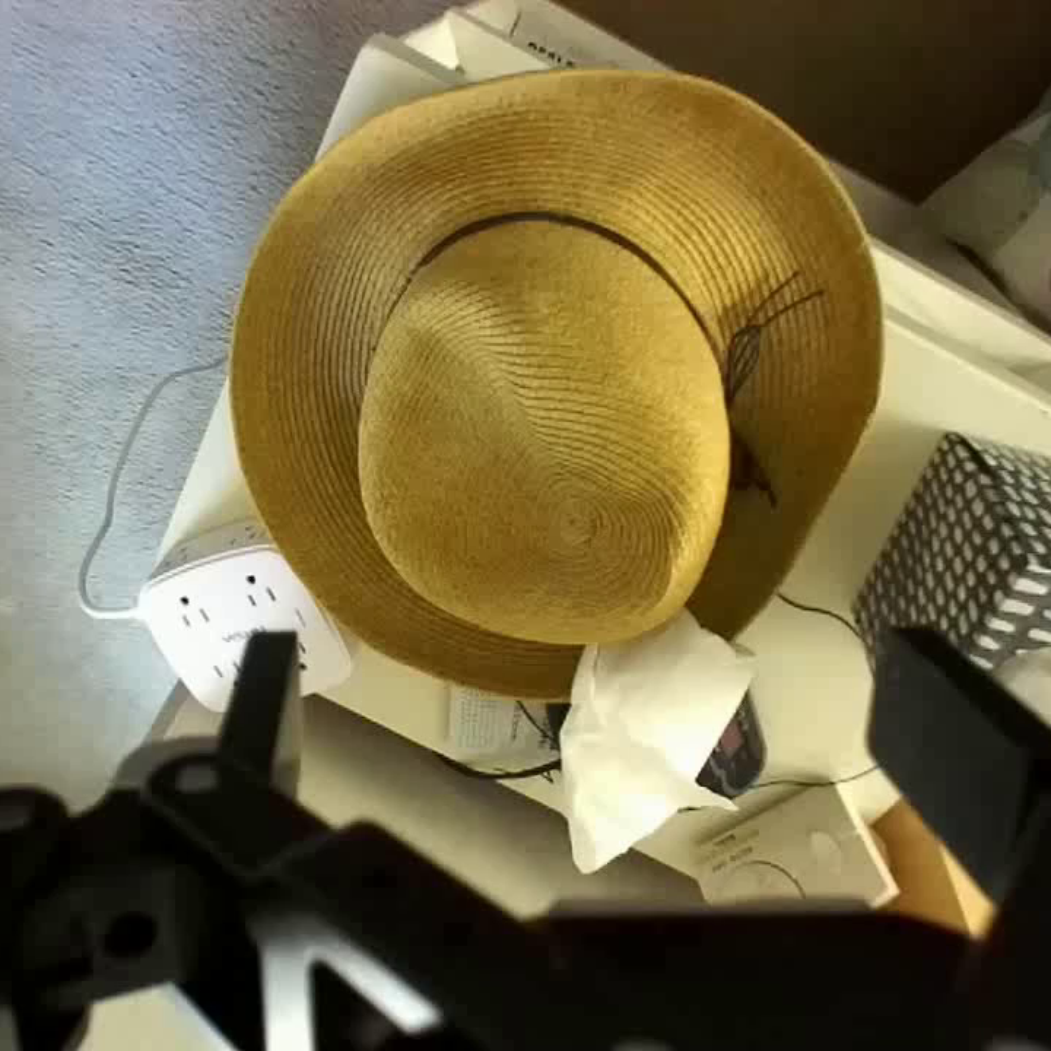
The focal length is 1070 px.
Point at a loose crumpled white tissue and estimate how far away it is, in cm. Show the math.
Position in the image: (656, 730)
Edge pixels: (560, 727), (707, 759)
Apparent span = sqrt((707 - 560)^2 + (759 - 727)^2) = 150 px
Physical span ≈ 7.4 cm
Depth = focal length * physical span / apparent span = 1070 * 7.4 / 150 = 52.8 cm
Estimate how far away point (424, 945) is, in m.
0.08
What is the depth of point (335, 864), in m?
0.09
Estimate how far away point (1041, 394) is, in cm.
50.7
